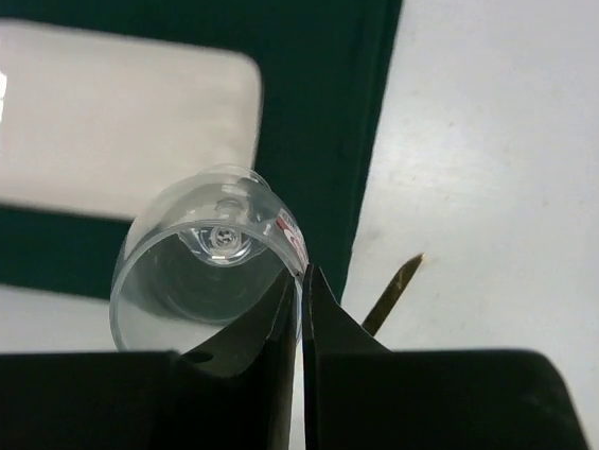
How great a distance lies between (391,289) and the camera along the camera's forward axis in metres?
0.408

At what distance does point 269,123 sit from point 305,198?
79 millimetres

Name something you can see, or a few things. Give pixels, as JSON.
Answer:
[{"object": "wine glass", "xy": [203, 244]}]

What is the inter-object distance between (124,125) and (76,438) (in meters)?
0.396

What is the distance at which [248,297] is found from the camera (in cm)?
19.7

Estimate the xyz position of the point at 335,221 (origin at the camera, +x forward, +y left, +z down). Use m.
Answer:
(0.395, -0.034, -0.004)

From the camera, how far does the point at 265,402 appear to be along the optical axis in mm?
58

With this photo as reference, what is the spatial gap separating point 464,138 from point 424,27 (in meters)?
0.117

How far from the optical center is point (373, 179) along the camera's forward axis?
40.6cm

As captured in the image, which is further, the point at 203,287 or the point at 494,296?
the point at 494,296

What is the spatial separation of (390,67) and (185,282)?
0.313 metres

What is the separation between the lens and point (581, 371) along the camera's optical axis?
1.357 feet

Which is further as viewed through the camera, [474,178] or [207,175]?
[474,178]

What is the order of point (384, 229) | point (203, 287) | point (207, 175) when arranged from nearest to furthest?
point (203, 287) → point (207, 175) → point (384, 229)

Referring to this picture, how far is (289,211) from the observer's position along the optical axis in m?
0.391

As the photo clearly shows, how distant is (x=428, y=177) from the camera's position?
0.408m

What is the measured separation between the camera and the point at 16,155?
38.0 centimetres

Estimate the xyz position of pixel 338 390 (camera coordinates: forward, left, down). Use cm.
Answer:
(3.2, -0.3, 1.3)
